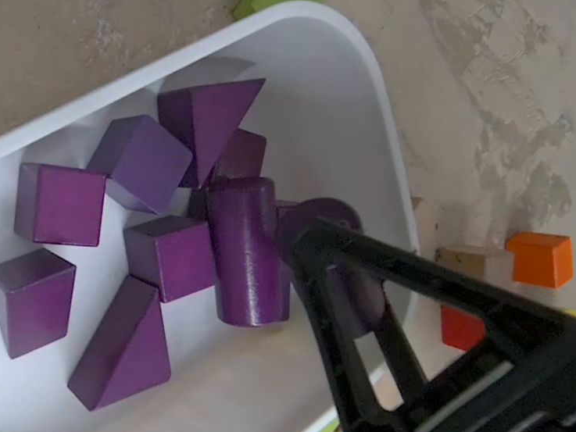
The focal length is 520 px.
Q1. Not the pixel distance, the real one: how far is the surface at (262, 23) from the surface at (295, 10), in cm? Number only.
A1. 1.6

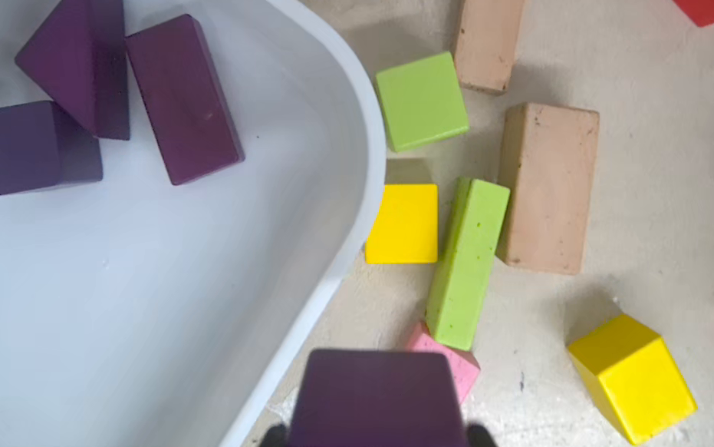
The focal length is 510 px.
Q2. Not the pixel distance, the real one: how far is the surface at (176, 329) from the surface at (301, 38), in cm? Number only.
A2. 13.0

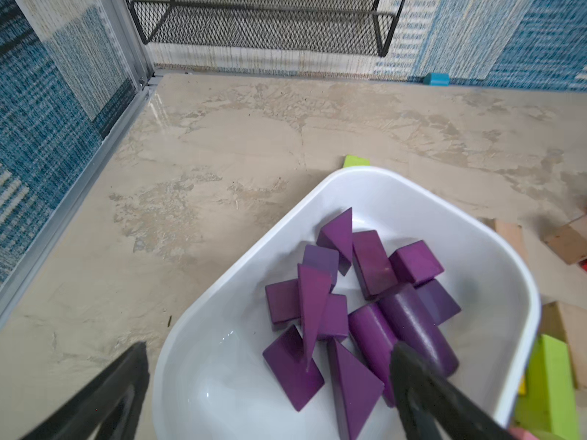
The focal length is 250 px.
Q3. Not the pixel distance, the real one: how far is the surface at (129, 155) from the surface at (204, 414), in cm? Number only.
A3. 29.2

